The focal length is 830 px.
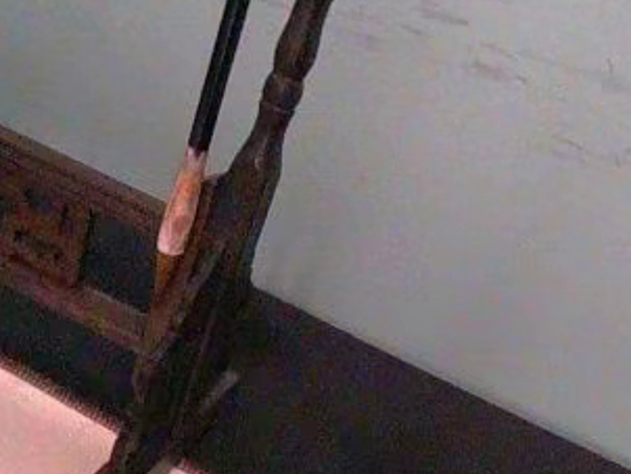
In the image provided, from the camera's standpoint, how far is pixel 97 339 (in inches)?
15.42

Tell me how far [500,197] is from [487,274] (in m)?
0.043

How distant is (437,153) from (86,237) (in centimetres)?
18.5

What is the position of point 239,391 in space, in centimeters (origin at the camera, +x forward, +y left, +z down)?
(39.3, 3.5, 7.3)

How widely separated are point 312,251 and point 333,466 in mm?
140

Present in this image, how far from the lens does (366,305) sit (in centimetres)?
46.4

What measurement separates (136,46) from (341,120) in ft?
0.405

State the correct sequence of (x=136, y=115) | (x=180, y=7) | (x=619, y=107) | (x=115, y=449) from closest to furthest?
1. (x=115, y=449)
2. (x=619, y=107)
3. (x=180, y=7)
4. (x=136, y=115)

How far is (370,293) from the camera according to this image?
461 millimetres

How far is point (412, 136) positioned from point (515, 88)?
0.193ft

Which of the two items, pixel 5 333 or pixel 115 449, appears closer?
pixel 115 449

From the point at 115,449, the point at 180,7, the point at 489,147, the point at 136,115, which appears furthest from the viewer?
the point at 136,115

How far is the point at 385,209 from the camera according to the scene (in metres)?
0.443

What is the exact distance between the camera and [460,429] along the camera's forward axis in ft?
1.360

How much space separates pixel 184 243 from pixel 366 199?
0.177m

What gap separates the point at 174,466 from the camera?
33.6cm

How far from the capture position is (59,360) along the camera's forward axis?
1.225ft

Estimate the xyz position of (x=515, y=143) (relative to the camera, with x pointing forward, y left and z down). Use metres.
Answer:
(0.404, -0.100, -0.047)

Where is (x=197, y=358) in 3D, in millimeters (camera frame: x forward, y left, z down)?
(303, 41, 44)

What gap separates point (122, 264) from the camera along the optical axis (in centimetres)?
38.2

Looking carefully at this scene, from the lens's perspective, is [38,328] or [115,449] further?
[38,328]

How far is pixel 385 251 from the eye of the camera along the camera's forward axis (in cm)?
45.0

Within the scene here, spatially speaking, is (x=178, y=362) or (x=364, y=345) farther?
(x=364, y=345)
